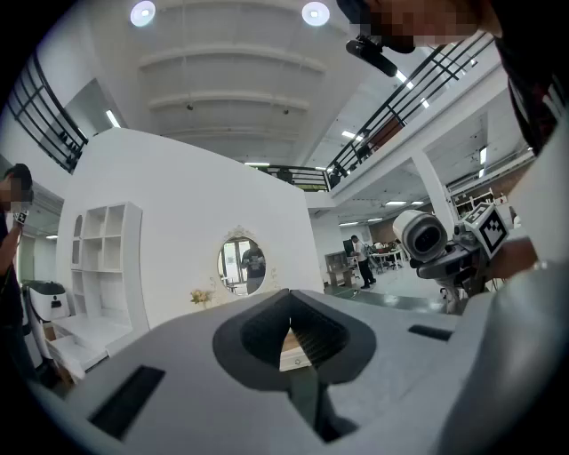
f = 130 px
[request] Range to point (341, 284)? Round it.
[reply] About 13 feet
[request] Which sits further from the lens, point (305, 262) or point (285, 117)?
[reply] Point (285, 117)
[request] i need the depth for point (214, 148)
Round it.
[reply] About 16 feet
